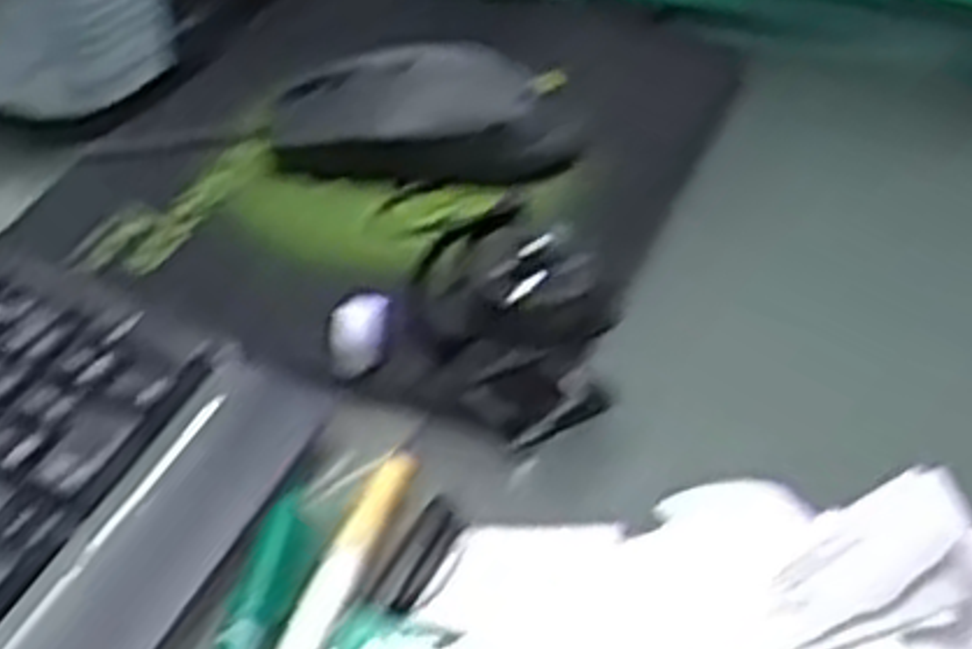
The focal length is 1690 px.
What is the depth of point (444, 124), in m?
0.599
